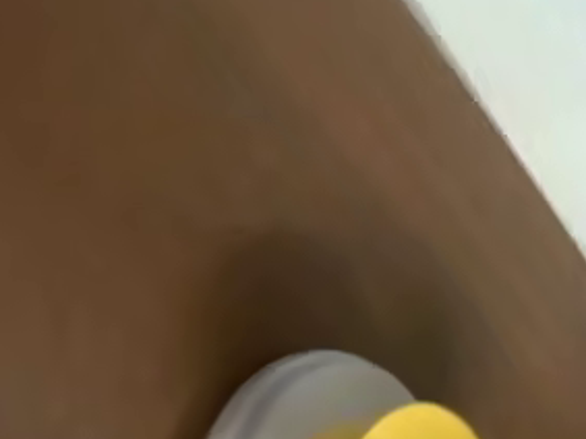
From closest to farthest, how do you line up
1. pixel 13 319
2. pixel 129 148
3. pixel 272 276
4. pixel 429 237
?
pixel 13 319, pixel 129 148, pixel 272 276, pixel 429 237

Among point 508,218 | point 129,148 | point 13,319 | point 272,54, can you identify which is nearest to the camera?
point 13,319

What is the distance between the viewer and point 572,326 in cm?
57.6

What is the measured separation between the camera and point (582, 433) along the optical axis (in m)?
0.559

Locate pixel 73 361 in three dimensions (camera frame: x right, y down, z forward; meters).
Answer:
(-0.092, 0.060, 0.286)

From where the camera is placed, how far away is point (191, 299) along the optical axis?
1.078 ft

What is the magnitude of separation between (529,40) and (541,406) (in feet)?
0.920

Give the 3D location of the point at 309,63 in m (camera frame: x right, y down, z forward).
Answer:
(0.010, -0.096, 0.411)

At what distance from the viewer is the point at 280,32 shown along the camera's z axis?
0.399 meters

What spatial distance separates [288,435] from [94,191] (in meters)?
0.141

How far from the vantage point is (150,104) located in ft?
1.087

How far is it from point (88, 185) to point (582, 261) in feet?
1.551

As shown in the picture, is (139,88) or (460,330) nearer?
(139,88)

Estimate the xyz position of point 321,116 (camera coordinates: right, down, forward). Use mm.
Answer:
(18, -63, 410)

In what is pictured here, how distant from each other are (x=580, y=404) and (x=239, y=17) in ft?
1.406

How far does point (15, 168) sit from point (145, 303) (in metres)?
0.082

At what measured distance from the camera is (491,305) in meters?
0.499

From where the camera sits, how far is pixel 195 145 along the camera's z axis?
345 millimetres

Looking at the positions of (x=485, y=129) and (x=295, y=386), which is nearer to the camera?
(x=295, y=386)

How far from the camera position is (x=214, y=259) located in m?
0.342

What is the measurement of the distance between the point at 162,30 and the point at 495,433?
35.3 cm

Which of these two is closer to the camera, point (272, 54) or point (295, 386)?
point (295, 386)

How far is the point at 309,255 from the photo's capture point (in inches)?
15.15
